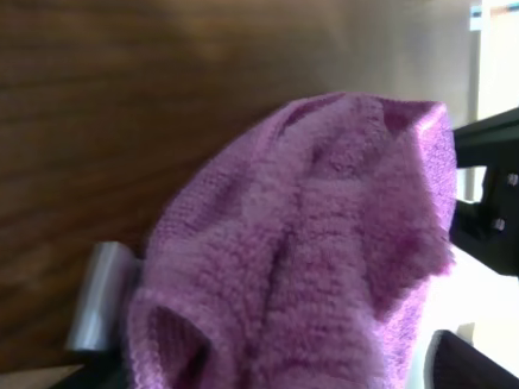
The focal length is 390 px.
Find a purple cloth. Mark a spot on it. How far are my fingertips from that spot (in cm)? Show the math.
Where the fingertips would meet: pixel (287, 348), depth ≈ 9.5 cm
Purple cloth: pixel (301, 244), depth ≈ 8.3 cm
Ahead = object depth − fingertip depth = 8.3 − 9.5 = -1.2 cm
Right of the fingertips ≈ 0.3 cm
Down from the fingertips ≈ -2.7 cm
Distance = √(ahead² + right² + down²) = √((-1.2)² + 0.3² + (-2.7)²) = 3.0 cm
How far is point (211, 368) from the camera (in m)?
0.072
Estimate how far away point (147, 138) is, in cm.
9.1
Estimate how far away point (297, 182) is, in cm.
9.7
